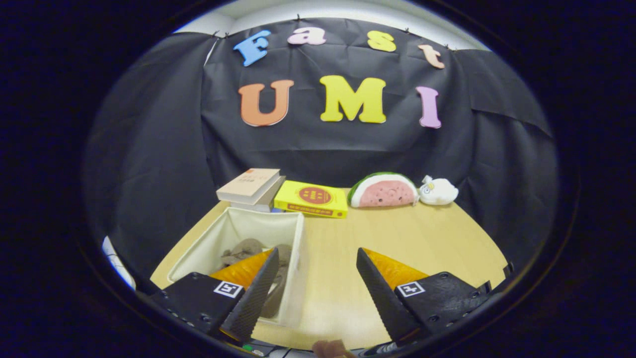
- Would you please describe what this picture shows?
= A gripper with black and orange jaws reaches over a light wooden table with a pale bin, books, a yellow box, a watermelon-slice plush and a small white item, in front of a black cloth with colourful letters spelling "Fast UMI".
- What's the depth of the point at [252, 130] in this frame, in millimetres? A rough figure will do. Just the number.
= 836
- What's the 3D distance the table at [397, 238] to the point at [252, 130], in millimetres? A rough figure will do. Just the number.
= 945
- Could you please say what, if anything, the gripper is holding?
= The gripper isn't holding anything; its jaws are apart and empty.
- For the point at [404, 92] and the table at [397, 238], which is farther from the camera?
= point at [404, 92]
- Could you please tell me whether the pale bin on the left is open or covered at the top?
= Open at the top
